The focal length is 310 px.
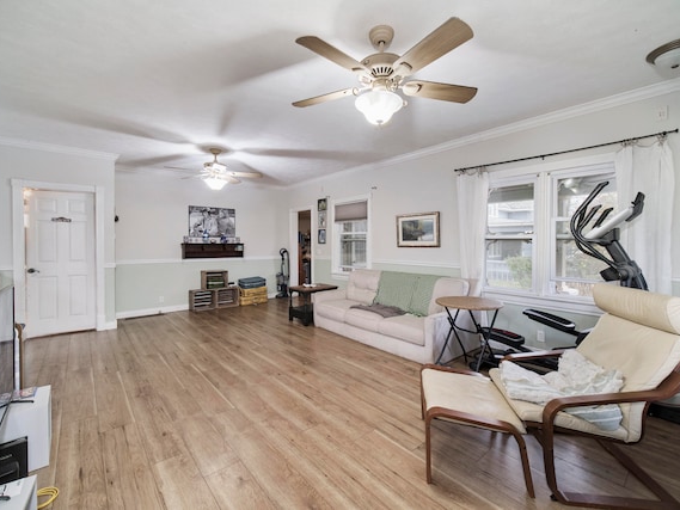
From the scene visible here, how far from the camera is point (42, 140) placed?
4.03m

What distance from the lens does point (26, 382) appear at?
115 inches

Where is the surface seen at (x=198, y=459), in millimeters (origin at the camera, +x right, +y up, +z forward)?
(-864, -1255, 1934)

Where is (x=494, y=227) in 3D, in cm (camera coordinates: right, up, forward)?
(190, 34, 381)

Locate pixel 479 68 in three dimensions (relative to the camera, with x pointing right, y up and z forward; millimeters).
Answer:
(1075, 1431, 2377)

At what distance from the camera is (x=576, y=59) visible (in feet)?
7.38

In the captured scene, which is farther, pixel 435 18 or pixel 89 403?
pixel 89 403

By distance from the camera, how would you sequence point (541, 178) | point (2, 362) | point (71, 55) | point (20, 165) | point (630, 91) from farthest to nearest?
point (20, 165) > point (541, 178) > point (630, 91) > point (71, 55) > point (2, 362)

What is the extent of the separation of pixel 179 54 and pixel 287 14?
0.89m

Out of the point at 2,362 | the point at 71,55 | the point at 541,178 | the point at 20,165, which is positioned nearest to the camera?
the point at 2,362

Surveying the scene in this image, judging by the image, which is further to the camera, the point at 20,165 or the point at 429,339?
the point at 20,165

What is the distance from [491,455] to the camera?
194 centimetres

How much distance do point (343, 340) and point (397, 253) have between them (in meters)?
1.64

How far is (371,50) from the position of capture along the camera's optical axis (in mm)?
2172

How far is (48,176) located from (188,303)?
9.67 ft

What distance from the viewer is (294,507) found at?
1572mm

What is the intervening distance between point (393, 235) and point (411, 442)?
10.9ft

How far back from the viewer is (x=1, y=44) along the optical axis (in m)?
2.11

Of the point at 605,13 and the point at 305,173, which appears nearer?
the point at 605,13

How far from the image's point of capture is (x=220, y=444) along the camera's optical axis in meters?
2.07

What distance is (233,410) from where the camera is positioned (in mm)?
2482

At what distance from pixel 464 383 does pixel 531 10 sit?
2299 mm

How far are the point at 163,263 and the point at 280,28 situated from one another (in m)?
5.19
